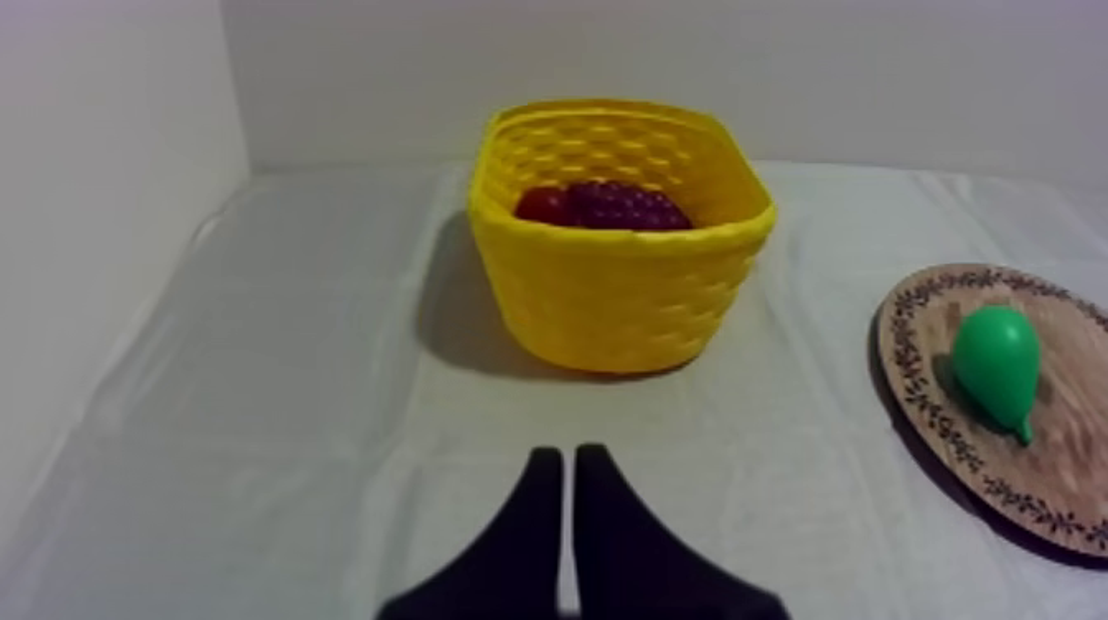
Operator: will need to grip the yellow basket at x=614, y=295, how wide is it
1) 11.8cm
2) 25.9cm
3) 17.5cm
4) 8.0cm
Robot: 3) 17.5cm
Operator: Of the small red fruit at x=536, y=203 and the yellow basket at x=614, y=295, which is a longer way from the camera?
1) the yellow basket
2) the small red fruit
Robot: 2) the small red fruit
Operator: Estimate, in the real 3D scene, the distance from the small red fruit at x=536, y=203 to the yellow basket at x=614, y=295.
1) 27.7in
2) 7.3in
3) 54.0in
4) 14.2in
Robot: 2) 7.3in
